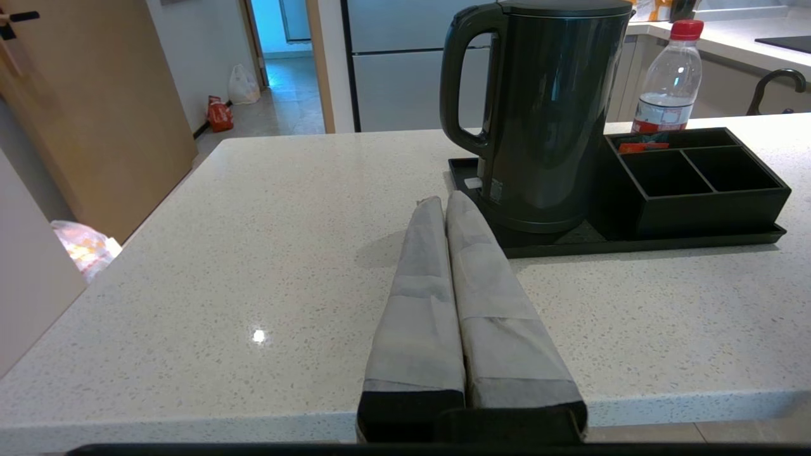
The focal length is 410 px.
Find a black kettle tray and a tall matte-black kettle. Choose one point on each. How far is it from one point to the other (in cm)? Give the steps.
Black kettle tray: pixel (584, 241), depth: about 47.5 cm
Tall matte-black kettle: pixel (555, 45), depth: about 39.1 cm
Offset across the image: about 19.9 cm
Depth offset = 47.5 - 39.1 = 8.4 cm
Distance = sqrt(offset across the image^2 + depth offset^2) = sqrt(19.9^2 + 8.4^2) = 21.6 cm
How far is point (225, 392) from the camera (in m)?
0.34
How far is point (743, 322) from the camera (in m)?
0.38
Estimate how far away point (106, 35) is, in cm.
209.0
